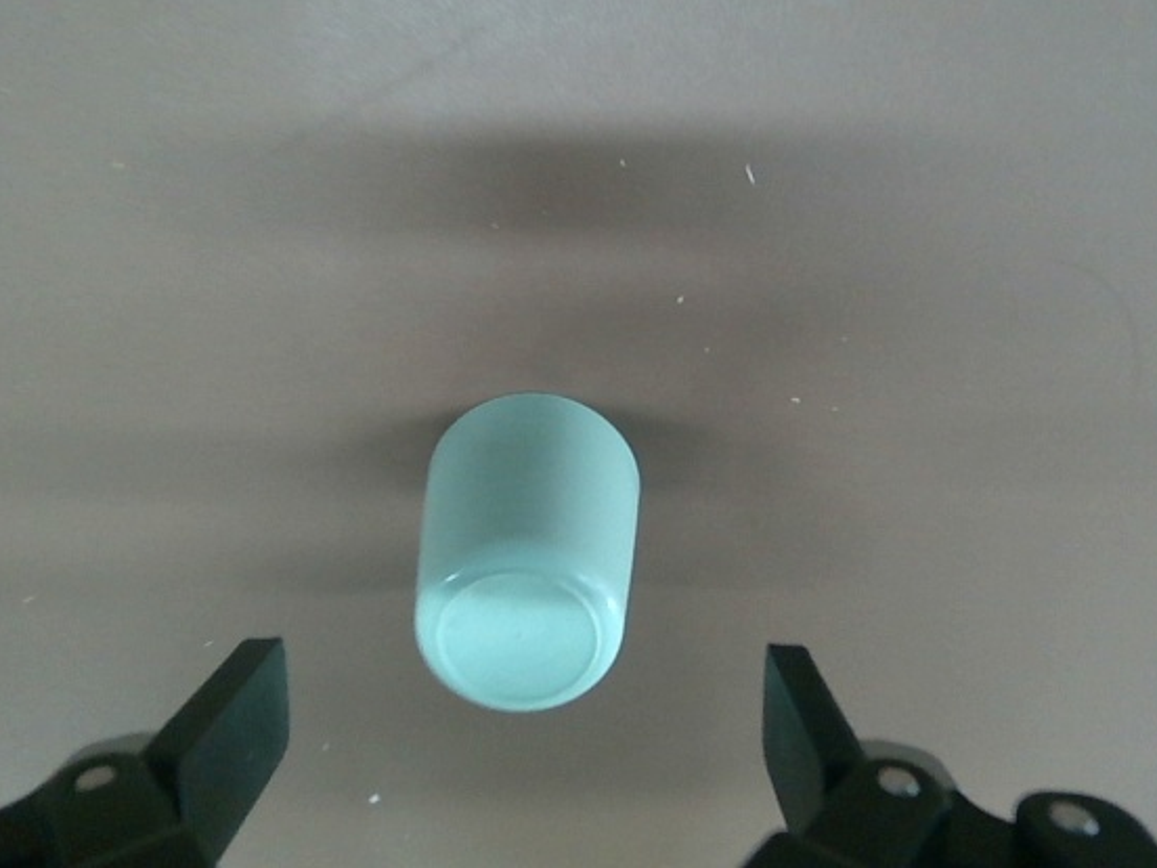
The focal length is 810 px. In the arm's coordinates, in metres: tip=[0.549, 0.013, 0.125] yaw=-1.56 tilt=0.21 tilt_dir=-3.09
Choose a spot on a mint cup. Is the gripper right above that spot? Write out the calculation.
Mint cup: pixel (527, 552)
Where the gripper would land: (543, 512)
Error right in the picture ~ -0.003 m
Error up in the picture ~ -0.004 m
Picture right, in the arm's axes = (cos(yaw), sin(yaw)) = (cos(-1.56), sin(-1.56)) = (0.011, -1.000)
Picture up, in the arm's axes = (-sin(yaw), cos(yaw)) = (1.000, 0.011)
Move = error right * picture right + error up * picture up = -0.003 * (0.011, -1.000) + (-0.004) * (1.000, 0.011) = (-0.004, 0.003) m
Goal = tip + move = (0.549, 0.013) + (-0.004, 0.003) = (0.545, 0.016) m
Length of the move = sqrt((-0.004)**2 + 0.003**2) = 0.005 m
Lined up (within 0.02 m)? 0.005 < 0.02, so yes
